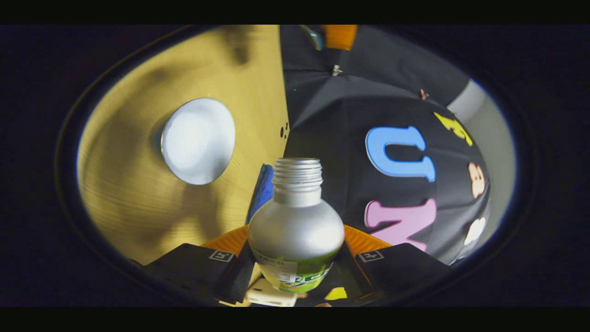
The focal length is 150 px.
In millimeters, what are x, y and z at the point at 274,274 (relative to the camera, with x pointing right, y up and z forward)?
(-17, -89, 84)

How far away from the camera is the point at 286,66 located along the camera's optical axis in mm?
554

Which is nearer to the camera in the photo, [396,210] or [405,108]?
[396,210]

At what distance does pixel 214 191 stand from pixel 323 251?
208 millimetres

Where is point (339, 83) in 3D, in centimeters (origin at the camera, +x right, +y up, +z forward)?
(18.1, 41.4, 49.9)

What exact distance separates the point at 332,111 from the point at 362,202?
0.425 meters

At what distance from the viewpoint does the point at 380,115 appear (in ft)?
1.847

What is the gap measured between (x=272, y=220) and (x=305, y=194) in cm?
2.6

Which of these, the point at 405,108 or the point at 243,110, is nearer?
the point at 243,110

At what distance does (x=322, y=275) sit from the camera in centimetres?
9.0

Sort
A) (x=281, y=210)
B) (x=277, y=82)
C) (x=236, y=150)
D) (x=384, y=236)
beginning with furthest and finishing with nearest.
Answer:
(x=277, y=82), (x=384, y=236), (x=236, y=150), (x=281, y=210)

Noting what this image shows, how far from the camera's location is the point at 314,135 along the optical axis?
0.566 meters

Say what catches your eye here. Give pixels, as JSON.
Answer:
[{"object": "silver water bottle", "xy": [297, 227]}]

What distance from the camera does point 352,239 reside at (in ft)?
0.315

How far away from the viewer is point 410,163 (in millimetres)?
458

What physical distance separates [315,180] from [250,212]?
0.318 meters

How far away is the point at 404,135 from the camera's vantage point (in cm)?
49.8

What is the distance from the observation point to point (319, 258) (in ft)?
0.243
